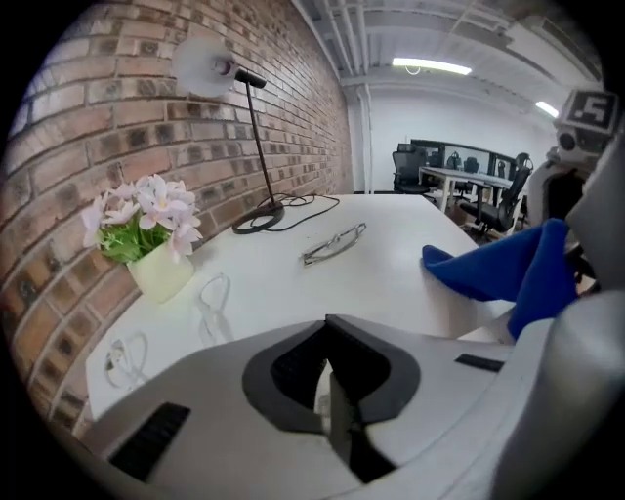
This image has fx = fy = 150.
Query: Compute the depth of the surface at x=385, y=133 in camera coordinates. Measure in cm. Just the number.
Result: 267.1
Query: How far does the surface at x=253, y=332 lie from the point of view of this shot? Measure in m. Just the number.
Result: 0.125
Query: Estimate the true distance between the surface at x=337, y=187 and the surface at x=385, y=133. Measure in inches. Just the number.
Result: 87.7
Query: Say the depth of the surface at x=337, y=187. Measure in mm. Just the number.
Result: 1843
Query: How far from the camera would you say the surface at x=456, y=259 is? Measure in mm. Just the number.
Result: 129
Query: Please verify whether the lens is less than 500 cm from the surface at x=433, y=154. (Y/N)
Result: Y
